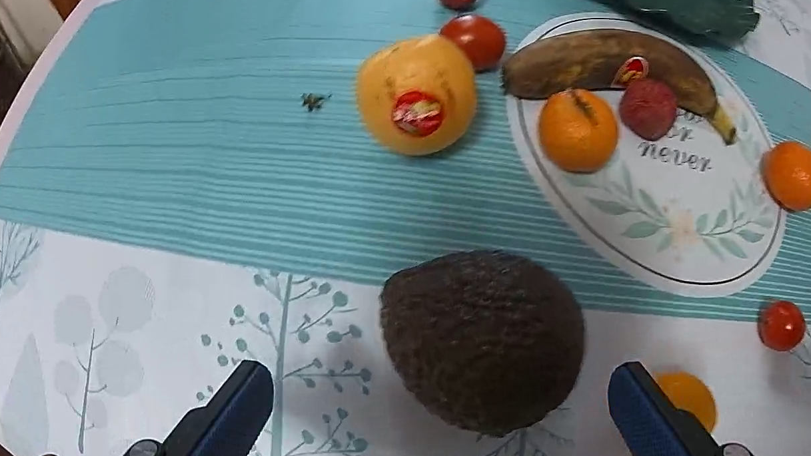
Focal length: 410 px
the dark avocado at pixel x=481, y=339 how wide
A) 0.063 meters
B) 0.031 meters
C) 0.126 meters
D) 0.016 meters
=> A) 0.063 meters
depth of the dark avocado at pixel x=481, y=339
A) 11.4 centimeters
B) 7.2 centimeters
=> A) 11.4 centimeters
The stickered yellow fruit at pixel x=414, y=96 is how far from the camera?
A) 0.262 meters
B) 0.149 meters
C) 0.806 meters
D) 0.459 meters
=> B) 0.149 meters
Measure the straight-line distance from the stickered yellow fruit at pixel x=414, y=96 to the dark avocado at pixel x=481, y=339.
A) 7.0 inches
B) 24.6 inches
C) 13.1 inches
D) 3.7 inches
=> D) 3.7 inches
